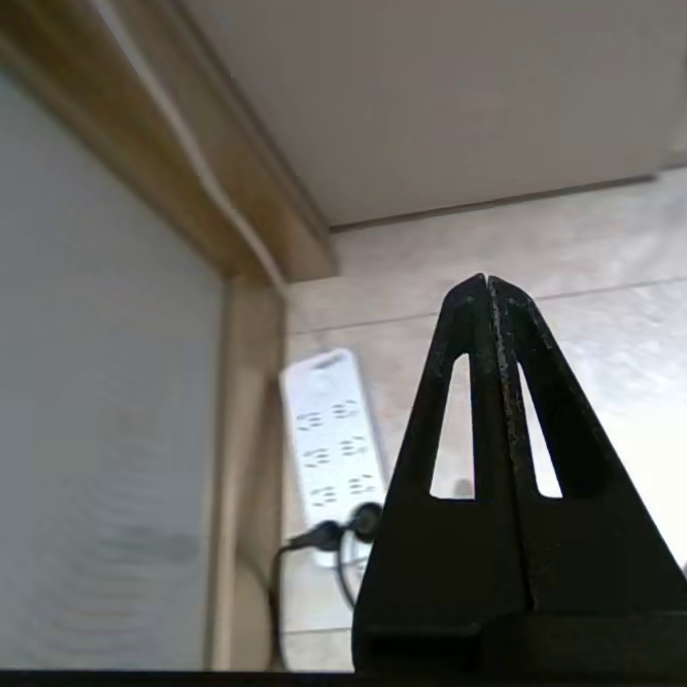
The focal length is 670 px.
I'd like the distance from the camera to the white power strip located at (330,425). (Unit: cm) 73.4
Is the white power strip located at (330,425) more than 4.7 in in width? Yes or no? No
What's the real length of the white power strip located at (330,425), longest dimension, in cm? 18.1
